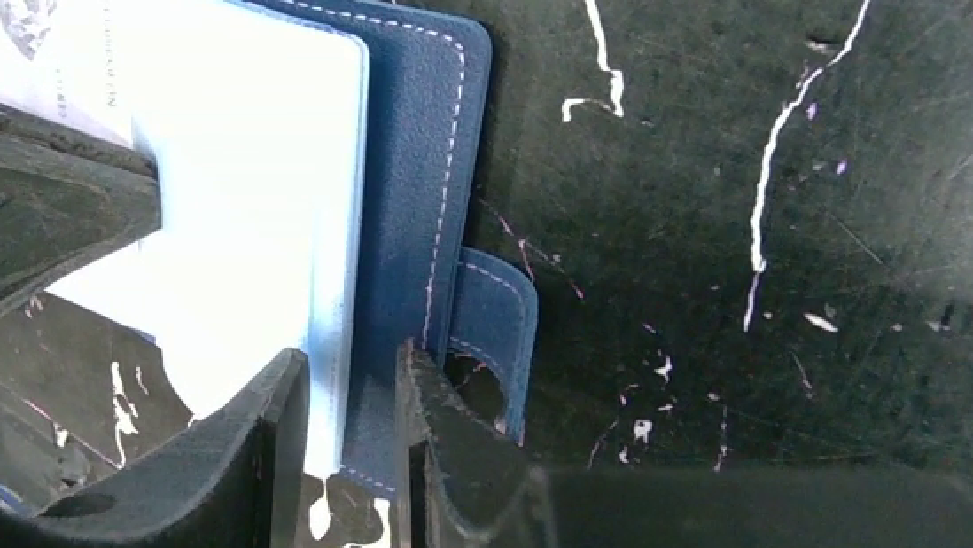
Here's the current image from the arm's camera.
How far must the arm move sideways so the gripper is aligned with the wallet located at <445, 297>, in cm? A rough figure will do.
2 right
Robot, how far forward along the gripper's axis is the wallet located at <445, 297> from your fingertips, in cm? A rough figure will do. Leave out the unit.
1
